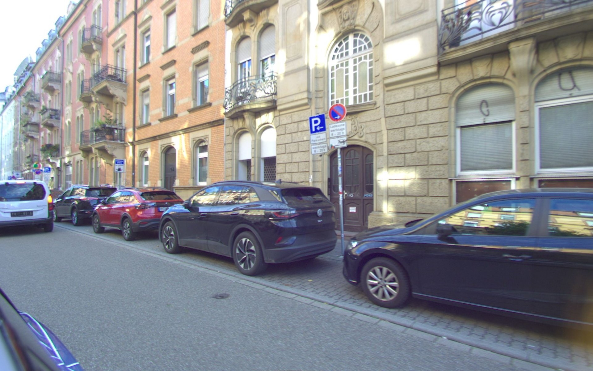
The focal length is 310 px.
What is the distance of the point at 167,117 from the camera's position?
15.2 metres

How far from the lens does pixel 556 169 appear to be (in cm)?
591

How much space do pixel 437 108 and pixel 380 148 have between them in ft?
5.41

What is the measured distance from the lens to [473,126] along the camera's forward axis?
685 cm

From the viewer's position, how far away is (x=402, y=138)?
24.7ft

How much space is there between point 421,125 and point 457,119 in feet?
2.47

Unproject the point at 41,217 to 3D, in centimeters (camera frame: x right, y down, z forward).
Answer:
(-864, 109, 1065)

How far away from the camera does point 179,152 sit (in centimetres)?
1458

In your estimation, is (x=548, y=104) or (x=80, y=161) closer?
(x=548, y=104)

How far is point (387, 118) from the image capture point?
25.5 ft

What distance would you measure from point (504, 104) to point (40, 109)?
4524 centimetres

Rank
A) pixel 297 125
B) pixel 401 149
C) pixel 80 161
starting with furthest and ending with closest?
pixel 80 161, pixel 297 125, pixel 401 149

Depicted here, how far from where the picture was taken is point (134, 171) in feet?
58.9

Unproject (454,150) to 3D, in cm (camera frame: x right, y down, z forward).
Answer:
(360, -74, 683)

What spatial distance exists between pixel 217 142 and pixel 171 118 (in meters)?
4.06

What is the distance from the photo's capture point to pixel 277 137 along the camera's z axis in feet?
33.8

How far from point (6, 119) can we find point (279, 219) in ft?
238

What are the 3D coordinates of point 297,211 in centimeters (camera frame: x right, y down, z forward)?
(9, 42, 492)

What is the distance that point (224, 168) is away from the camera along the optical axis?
12.3 meters

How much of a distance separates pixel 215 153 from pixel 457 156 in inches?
354

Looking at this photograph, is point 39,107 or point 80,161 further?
point 39,107

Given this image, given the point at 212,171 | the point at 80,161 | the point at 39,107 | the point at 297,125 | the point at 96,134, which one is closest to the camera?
the point at 297,125

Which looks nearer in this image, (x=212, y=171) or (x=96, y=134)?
(x=212, y=171)
